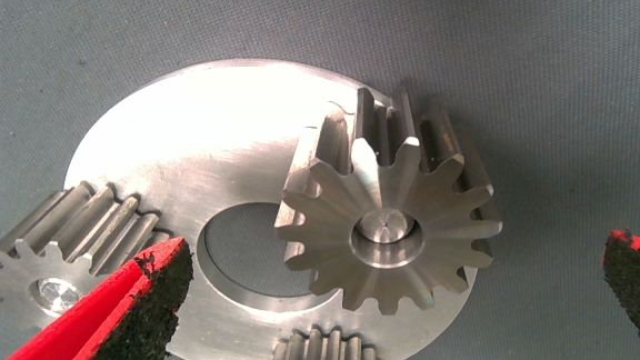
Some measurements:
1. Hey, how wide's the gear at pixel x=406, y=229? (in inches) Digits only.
1.9
